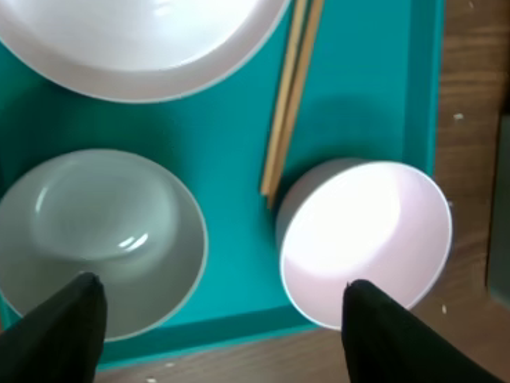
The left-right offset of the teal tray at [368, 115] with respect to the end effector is ten centimetres right.
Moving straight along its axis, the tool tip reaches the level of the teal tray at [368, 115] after twenty-two centimetres.
